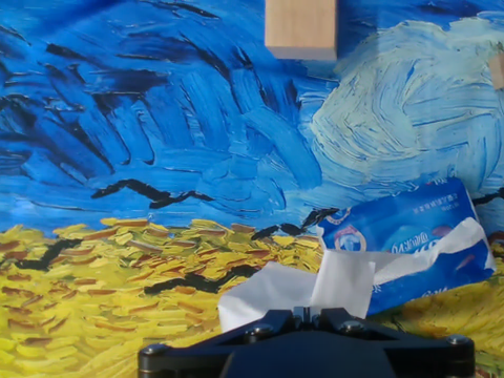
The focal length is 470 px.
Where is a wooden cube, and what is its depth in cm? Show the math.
Pixel: (301, 20)
Edges: (266, 29), (336, 29)
Size in pixels = 336 - 266 = 70 px
Real size: about 5.9 cm
Depth = focal length * real size / size in pixels = 470 * 5.9 / 70 = 39.6 cm
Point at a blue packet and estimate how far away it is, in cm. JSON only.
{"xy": [399, 224], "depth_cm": 41.9}
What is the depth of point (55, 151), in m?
0.476
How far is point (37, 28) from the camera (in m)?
0.466
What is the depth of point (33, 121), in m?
0.475
